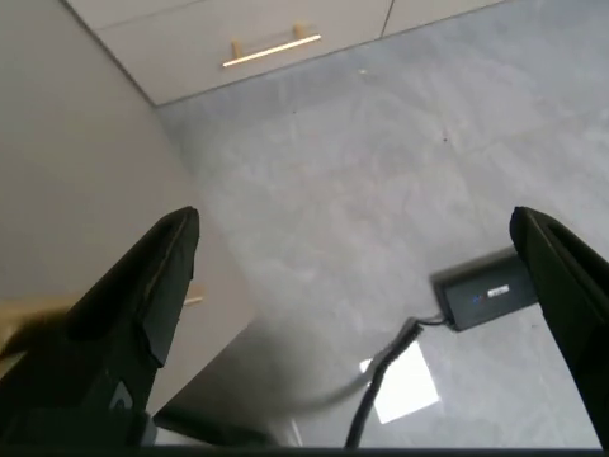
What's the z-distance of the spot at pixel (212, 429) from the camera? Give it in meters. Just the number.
0.740

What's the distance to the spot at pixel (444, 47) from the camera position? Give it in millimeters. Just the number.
833

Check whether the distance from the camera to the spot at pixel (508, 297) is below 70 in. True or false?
True.

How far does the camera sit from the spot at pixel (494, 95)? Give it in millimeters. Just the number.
814

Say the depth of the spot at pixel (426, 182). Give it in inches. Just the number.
31.1

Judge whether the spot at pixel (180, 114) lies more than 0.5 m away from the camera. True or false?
True.

